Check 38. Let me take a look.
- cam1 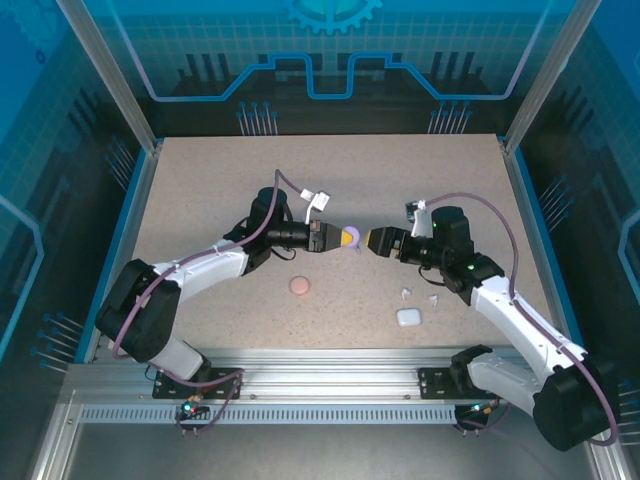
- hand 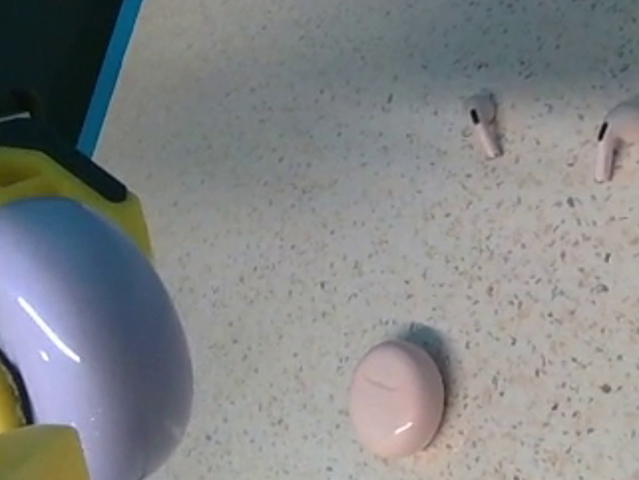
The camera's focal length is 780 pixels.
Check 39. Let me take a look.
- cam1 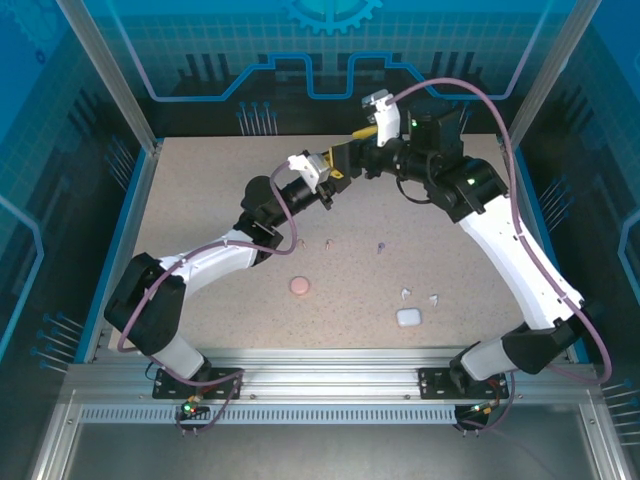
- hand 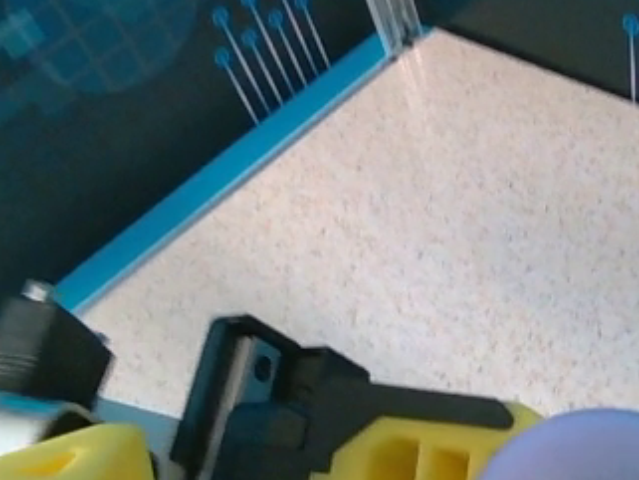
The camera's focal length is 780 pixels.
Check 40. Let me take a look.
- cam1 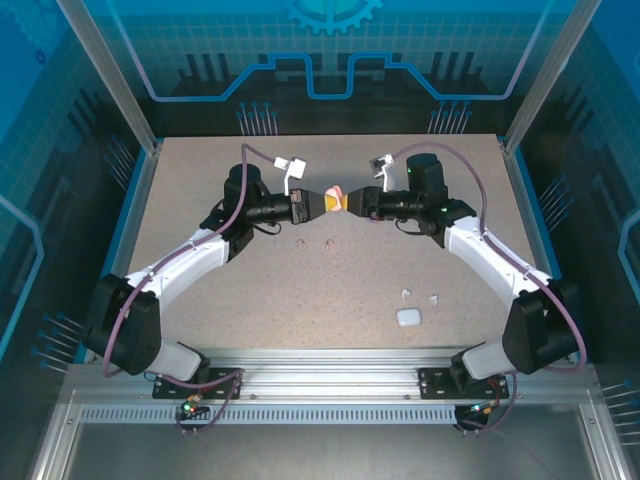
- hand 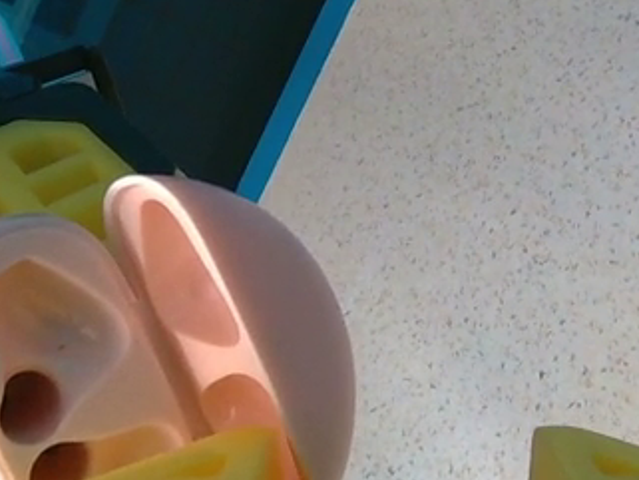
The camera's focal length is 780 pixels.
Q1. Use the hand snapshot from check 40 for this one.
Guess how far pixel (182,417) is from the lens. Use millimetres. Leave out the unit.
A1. 103

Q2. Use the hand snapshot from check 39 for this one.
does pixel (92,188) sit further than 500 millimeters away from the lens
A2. yes

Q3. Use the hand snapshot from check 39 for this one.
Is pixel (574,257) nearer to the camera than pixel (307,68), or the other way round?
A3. pixel (574,257)

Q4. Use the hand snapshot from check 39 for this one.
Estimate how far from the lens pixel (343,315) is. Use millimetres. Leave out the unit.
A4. 660

